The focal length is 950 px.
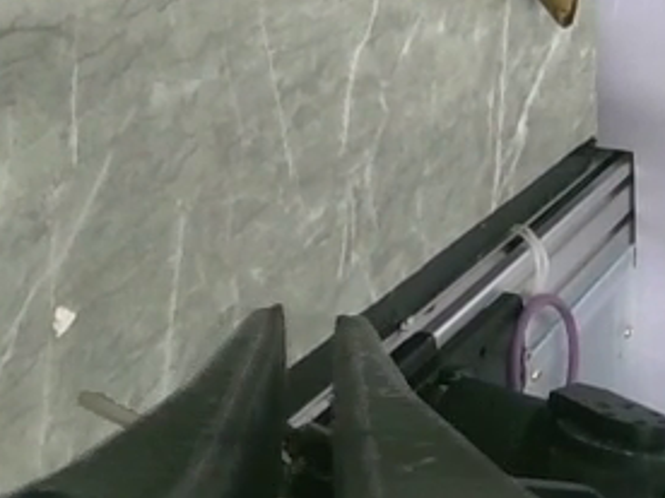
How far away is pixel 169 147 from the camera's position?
32.5cm

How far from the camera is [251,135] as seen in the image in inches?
14.03

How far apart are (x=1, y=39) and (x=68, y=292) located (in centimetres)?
8.1

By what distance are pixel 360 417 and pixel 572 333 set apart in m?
0.553

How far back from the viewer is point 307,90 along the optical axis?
37.8 cm

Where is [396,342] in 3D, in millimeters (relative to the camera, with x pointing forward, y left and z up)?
(462, -31, -46)

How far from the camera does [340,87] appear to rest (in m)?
0.396

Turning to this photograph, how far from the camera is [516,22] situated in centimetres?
51.2

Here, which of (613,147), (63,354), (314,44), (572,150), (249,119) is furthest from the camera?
(613,147)

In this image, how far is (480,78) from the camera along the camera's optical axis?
49.0cm

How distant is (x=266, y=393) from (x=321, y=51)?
0.934ft

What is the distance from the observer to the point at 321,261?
40.5cm

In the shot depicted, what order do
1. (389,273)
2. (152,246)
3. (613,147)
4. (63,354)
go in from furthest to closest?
(613,147)
(389,273)
(152,246)
(63,354)

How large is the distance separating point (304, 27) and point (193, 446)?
0.299m

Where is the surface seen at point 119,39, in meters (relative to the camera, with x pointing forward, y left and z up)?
(0.299, 0.068, 0.067)

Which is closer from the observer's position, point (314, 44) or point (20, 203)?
point (20, 203)

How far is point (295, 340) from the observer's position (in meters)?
0.398

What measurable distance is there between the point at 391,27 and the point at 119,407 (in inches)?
8.05

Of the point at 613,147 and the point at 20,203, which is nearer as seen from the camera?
the point at 20,203

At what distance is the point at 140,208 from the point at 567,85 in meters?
0.345

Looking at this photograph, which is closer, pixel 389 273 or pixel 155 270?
pixel 155 270

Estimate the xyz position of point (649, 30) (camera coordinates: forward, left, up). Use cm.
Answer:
(62.6, -21.3, 14.8)

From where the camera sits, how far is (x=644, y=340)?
727 mm
